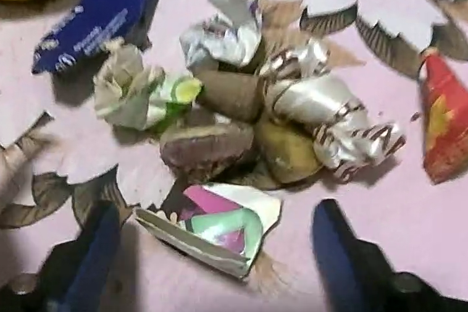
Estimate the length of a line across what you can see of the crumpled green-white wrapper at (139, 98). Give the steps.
Real size ~ 2.9 cm
Opposite edges: (124, 130), (155, 66)
Apparent size = sqrt((155 - 124)**2 + (130 - 66)**2) = 71 px
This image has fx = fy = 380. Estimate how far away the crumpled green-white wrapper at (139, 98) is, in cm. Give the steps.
Depth = focal length * real size / apparent size = 380 * 2.9 / 71 = 15.5 cm
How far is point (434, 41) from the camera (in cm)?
16.4
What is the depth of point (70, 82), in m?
0.185
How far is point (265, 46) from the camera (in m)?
0.185
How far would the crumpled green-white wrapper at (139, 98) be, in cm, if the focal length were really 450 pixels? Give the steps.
Depth = focal length * real size / apparent size = 450 * 2.9 / 71 = 18.4 cm
